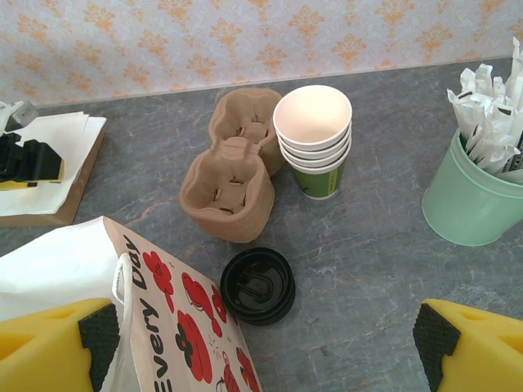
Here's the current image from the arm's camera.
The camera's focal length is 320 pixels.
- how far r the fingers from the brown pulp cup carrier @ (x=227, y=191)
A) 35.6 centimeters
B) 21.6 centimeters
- A)
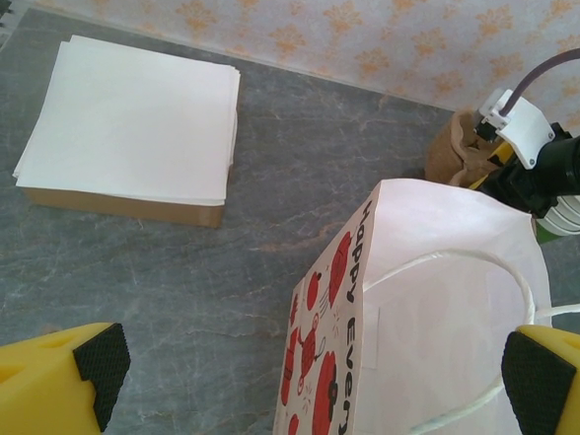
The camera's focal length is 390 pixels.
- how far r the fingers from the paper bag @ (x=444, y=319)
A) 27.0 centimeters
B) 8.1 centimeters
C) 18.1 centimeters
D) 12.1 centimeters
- A)
